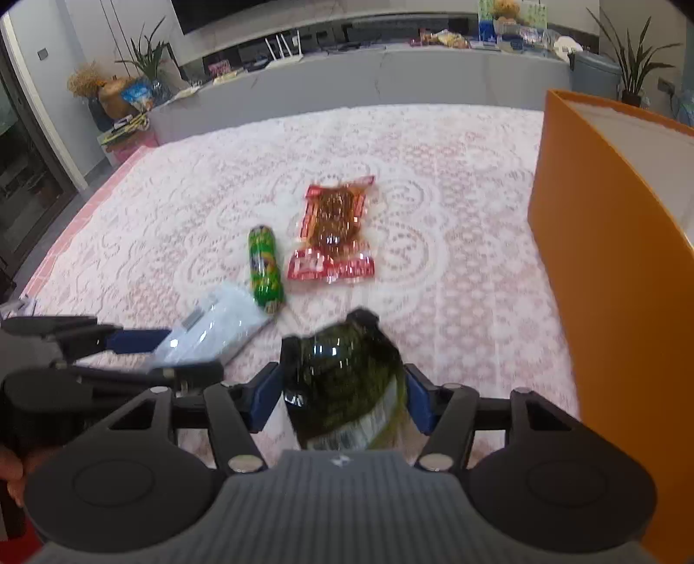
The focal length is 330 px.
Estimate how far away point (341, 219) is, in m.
0.265
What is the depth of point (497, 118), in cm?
37.5
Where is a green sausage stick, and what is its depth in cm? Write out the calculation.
Position in the image: (266, 280)
Edge pixels: (251, 272), (278, 268)
Span in the image = sqrt((278 - 251)^2 + (272 - 268)^2) = 27 px
Physical span: about 2.0 cm
Depth = focal length * physical span / span in the image = 330 * 2.0 / 27 = 24.4 cm
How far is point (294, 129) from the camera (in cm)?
44.7
